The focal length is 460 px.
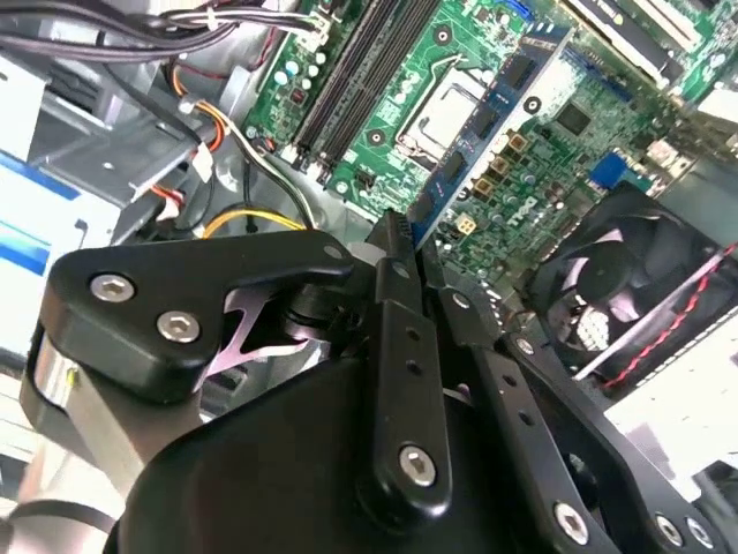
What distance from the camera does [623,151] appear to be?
1.030 ft

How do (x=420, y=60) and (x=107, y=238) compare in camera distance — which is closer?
(x=107, y=238)

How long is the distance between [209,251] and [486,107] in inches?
4.25

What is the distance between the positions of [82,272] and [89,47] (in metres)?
0.19

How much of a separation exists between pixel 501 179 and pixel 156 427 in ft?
0.99

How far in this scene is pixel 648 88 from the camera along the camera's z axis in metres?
0.23

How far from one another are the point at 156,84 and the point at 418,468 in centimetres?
30.1

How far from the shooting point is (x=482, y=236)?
351 millimetres

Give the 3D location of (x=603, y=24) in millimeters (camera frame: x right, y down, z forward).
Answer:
(113, -118, 215)

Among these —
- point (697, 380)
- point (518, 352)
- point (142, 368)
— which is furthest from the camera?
point (697, 380)

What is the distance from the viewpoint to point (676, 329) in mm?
210

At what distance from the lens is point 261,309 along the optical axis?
0.10 metres

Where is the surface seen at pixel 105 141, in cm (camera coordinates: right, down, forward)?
(-12.3, -6.2, 21.3)

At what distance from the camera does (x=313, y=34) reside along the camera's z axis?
0.846ft

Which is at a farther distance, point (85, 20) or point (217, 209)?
point (217, 209)

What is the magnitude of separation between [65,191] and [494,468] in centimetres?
18.1

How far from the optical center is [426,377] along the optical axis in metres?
0.09

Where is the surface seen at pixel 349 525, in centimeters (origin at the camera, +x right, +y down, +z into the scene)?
(-0.2, 3.4, 6.1)

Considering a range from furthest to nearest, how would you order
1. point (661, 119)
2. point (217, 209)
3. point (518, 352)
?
point (217, 209) → point (661, 119) → point (518, 352)

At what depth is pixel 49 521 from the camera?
0.39m

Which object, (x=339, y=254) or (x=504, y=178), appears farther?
(x=504, y=178)

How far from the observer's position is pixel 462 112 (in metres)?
0.30

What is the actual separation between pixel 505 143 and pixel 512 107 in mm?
177
